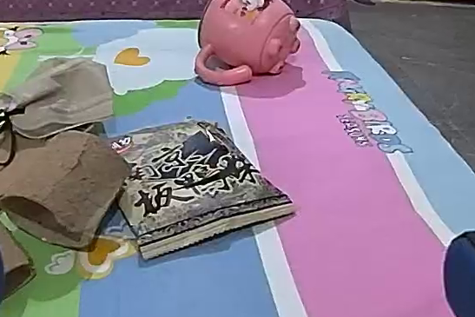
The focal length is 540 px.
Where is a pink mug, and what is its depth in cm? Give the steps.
Pixel: (250, 29)
Opposite edges: (199, 28), (299, 39)
Span in the image = sqrt((299 - 199)^2 + (39 - 28)^2) = 101 px
True span ≈ 9.1 cm
Distance from the camera = focal length * true span / span in the image = 540 * 9.1 / 101 = 48.7 cm
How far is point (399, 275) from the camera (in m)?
0.26
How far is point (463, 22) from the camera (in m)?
2.37
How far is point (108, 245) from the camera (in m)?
0.28
